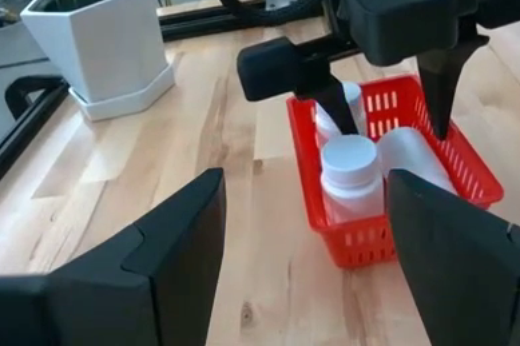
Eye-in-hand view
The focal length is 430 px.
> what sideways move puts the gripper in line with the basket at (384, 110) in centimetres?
9.3 to the right
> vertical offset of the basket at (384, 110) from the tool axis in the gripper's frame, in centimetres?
7.6 down
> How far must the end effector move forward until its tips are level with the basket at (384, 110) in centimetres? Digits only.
27.0
